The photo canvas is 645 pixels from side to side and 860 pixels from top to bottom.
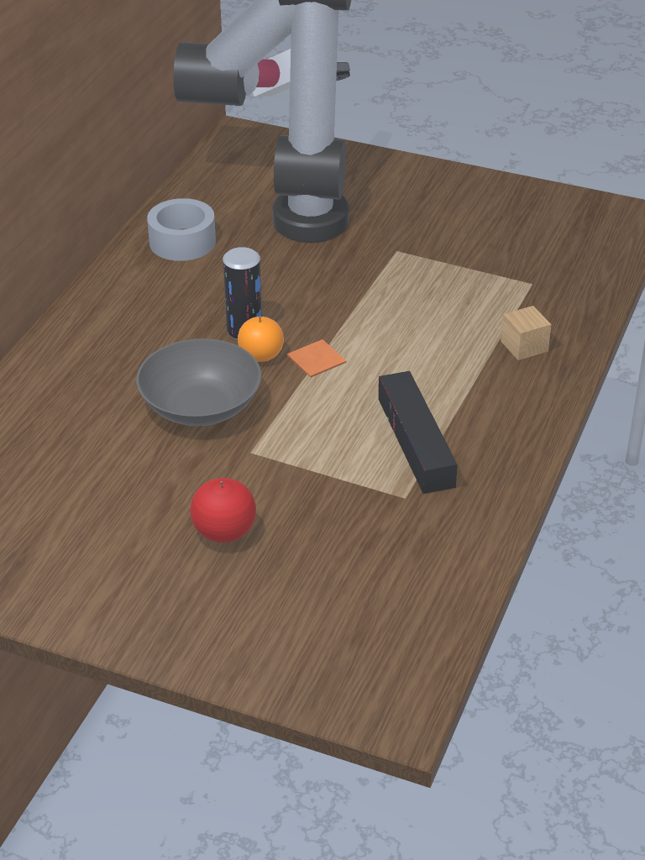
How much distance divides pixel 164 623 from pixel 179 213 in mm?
856

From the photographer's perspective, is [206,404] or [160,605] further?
[206,404]

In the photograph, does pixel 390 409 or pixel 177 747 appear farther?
pixel 177 747

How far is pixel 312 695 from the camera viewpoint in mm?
1803

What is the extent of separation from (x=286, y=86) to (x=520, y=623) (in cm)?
114.3

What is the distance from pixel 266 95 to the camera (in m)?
2.637

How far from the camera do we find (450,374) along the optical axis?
2251 mm

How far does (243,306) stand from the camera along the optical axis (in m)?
2.268

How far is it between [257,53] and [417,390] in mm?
633

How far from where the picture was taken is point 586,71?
4787 millimetres

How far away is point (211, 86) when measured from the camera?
2.460 m

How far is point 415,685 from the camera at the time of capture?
1.814m

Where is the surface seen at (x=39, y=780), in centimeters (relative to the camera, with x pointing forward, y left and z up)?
(277.2, 49.8, -61.6)

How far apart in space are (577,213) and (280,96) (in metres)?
2.270

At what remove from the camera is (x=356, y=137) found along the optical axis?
176.97 inches

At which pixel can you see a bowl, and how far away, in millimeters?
[199, 380], 2232 millimeters

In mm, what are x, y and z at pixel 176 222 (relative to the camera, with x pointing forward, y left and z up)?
(2530, 233, 333)

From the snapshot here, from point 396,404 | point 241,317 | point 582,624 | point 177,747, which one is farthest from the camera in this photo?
point 582,624
